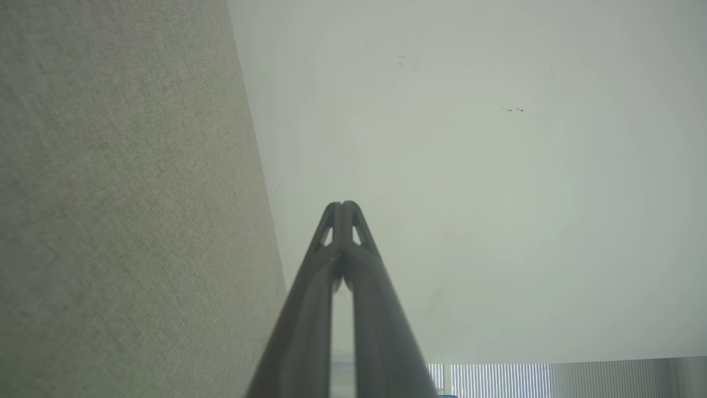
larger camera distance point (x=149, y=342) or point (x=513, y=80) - Point (x=513, y=80).
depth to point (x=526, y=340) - 0.942 m.
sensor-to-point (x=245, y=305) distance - 0.338 m.
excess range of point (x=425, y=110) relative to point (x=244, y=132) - 0.231 m.
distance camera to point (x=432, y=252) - 0.811 m.
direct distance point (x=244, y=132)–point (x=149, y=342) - 0.241 m.
